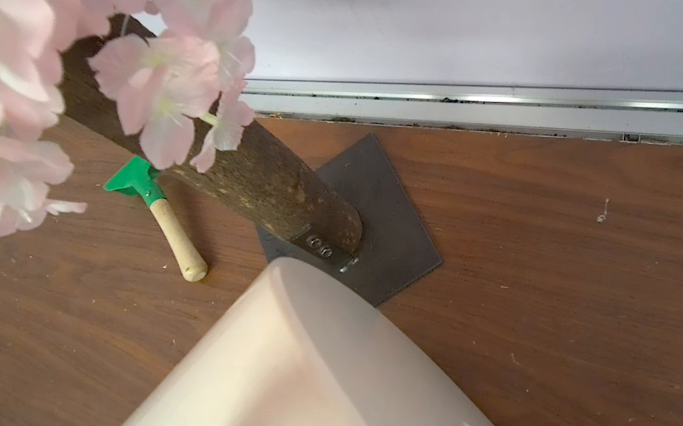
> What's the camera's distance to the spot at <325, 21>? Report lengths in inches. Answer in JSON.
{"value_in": 14.3}
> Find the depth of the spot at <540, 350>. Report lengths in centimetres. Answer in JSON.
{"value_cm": 29.4}
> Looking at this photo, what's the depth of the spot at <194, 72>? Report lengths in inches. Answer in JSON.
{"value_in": 6.0}
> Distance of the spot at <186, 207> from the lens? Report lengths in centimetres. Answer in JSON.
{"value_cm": 49.1}
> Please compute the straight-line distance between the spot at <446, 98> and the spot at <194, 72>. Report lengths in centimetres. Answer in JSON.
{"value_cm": 29.5}
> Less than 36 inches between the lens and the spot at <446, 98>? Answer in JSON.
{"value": true}
